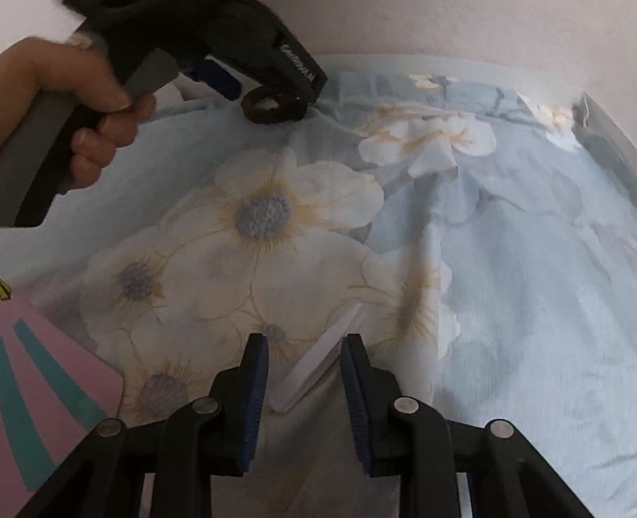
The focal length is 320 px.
> How far off is the spot at <198, 437> from whoever took this picture, in cm? Number only.
6.7
> How much extra distance from the camera does the spot at <531, 306> have compared with the spot at <382, 443>, in cm? Number only.
5.8
> I want to know how far the spot at <531, 306> is from the spot at <246, 383>. I need it in cm. Number only.
12.9
